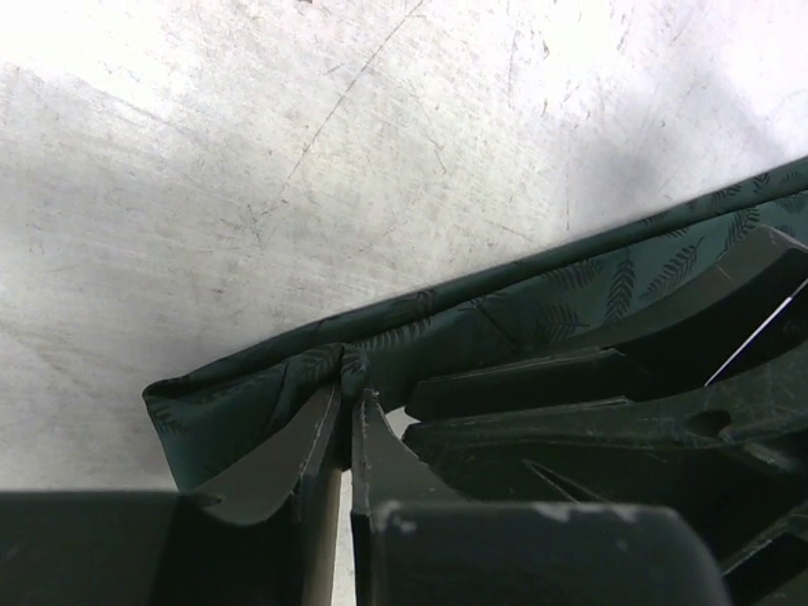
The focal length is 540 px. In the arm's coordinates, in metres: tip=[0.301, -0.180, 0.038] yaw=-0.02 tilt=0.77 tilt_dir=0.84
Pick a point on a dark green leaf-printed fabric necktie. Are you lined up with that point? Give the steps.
Dark green leaf-printed fabric necktie: at (479, 320)
Spot straight below the gripper: (326, 384)
Offset right in the image: about 0.063 m
Offset up in the image: about 0.009 m
Image right, in the arm's axes = (cos(yaw), sin(yaw)) = (cos(-0.02), sin(-0.02)) = (1.000, -0.020)
Image up, in the arm's axes = (-sin(yaw), cos(yaw)) = (0.020, 1.000)
Move = offset right * image right + offset up * image up = 0.063 * (1.000, -0.020) + 0.009 * (0.020, 1.000) = (0.063, 0.008) m
Goal = tip + move = (0.301, -0.180) + (0.063, 0.008) = (0.364, -0.172) m
Distance to move = sqrt(0.063^2 + 0.008^2) = 0.064 m
Lined up (within 0.02 m)? 0.064 >= 0.02, so no
